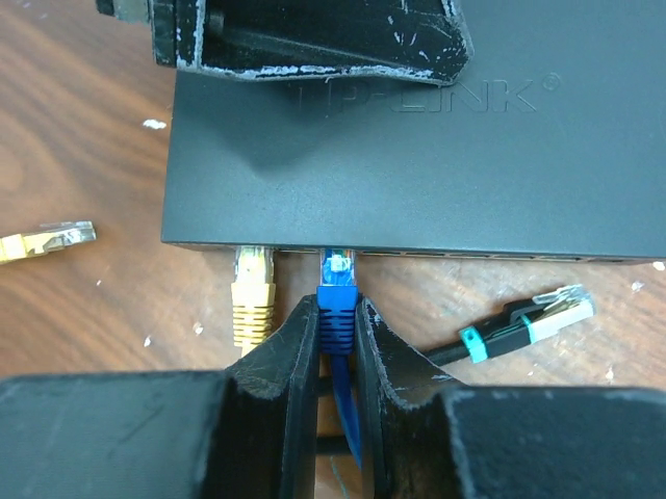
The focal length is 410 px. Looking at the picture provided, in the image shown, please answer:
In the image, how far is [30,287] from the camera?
0.551 ft

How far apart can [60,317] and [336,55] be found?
0.490ft

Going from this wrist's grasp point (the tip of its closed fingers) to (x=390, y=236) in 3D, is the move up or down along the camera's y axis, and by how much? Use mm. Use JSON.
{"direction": "up", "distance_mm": 24}

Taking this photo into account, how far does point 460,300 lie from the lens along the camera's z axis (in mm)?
149

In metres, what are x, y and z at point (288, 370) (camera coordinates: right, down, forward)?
(-0.011, 0.023, 0.082)

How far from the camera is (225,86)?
0.455ft

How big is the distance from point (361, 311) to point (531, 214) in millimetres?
58

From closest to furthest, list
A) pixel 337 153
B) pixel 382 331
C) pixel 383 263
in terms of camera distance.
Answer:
1. pixel 382 331
2. pixel 337 153
3. pixel 383 263

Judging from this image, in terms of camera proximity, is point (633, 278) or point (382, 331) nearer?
point (382, 331)

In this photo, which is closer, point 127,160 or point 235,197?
point 235,197

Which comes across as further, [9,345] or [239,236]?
[9,345]

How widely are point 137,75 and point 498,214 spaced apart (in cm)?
15.4

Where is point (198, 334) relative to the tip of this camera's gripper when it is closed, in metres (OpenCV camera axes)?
(-0.054, 0.013, 0.009)

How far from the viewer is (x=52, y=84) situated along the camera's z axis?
174 mm

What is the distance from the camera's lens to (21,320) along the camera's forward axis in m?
0.167

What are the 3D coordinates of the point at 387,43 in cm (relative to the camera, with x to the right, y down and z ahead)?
(1.3, -5.8, 11.1)

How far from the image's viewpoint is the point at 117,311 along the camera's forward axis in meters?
0.163

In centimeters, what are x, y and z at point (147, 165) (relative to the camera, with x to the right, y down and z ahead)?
(-7.9, -3.7, 16.6)

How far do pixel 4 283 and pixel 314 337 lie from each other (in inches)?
5.81

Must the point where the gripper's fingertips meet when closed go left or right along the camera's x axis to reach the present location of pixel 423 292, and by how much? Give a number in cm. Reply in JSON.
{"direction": "right", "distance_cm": 3.1}

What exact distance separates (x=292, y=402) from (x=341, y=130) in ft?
0.305

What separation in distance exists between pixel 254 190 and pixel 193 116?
3.5 centimetres

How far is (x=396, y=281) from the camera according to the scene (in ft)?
0.498

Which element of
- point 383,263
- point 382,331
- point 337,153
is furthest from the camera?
point 383,263

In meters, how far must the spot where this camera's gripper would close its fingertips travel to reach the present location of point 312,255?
0.021

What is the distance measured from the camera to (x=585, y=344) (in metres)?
0.143

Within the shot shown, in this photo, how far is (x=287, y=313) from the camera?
0.155 metres
